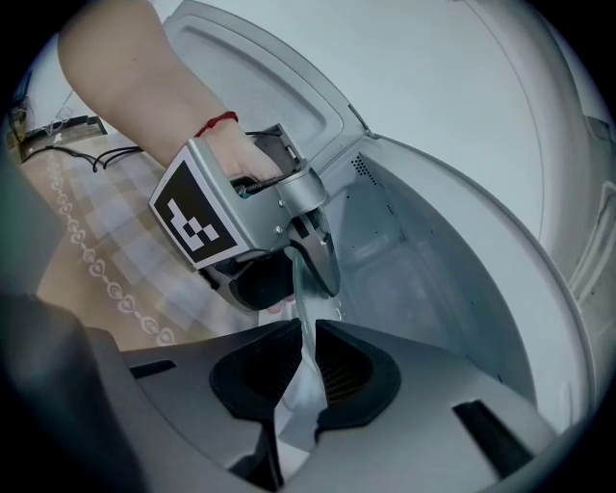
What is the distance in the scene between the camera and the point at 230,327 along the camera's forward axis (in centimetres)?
14.7

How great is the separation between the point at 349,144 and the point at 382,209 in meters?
0.131

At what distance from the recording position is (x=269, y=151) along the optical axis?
13.2 cm

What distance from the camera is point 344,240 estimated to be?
320 millimetres

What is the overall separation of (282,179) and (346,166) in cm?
11.7

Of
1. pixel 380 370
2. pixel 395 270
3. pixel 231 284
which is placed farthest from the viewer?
pixel 395 270

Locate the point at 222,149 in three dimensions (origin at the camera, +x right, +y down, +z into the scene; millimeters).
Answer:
(-68, -78, 93)

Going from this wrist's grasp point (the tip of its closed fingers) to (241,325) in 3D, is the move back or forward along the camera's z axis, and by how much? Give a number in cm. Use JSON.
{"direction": "forward", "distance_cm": 5.0}

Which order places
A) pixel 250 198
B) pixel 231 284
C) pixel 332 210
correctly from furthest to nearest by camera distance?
pixel 332 210, pixel 231 284, pixel 250 198

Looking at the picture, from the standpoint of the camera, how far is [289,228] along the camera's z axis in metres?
0.132

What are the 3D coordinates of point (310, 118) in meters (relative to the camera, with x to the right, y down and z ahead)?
(0.002, -0.158, 0.144)

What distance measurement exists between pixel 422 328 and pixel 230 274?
0.331 metres

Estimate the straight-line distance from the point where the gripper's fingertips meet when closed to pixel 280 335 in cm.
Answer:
4.3

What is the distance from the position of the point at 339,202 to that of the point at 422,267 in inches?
8.96

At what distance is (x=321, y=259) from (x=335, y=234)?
174mm

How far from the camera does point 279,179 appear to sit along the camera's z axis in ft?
0.347

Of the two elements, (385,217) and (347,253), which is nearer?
(385,217)

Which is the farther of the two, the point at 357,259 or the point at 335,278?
the point at 357,259

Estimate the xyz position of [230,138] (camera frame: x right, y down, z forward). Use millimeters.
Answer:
(-65, -91, 96)

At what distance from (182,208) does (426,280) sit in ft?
1.234

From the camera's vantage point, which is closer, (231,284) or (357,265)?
(231,284)

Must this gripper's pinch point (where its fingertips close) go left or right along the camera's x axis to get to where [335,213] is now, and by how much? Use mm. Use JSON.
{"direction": "right", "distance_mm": 57}

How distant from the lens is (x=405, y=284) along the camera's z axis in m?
0.284

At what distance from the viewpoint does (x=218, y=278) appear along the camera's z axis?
10.8cm

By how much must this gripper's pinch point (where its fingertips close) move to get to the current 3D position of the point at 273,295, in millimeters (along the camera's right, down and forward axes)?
(-26, -8, 27)

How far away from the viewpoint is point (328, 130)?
15.1 cm

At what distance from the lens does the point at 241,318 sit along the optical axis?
6.41 inches
